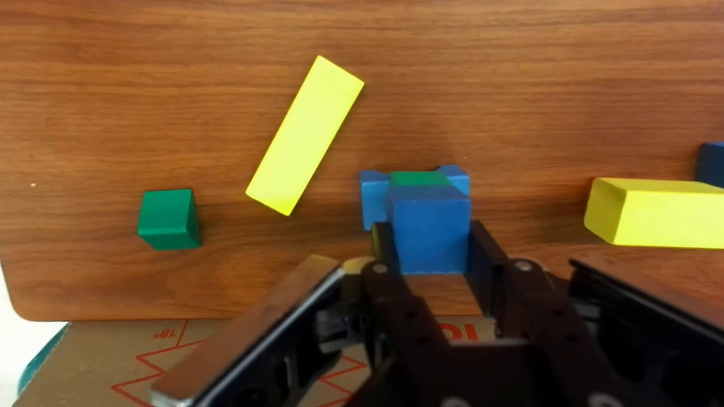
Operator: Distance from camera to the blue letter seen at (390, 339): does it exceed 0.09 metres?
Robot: Not in frame.
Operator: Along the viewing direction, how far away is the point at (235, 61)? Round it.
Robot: 0.23 metres.
